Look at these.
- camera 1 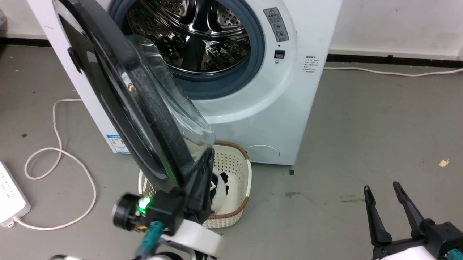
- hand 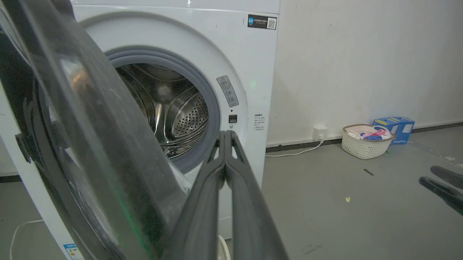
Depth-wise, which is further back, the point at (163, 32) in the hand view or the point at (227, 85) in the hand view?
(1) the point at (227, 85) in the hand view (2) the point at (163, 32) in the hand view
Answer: (1) the point at (227, 85) in the hand view
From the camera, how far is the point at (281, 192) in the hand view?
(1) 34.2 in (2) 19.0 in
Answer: (1) 34.2 in
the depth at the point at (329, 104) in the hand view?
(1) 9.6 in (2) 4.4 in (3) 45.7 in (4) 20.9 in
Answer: (3) 45.7 in
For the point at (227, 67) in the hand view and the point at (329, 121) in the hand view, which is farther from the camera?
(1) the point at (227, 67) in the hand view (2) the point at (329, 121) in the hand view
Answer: (2) the point at (329, 121) in the hand view
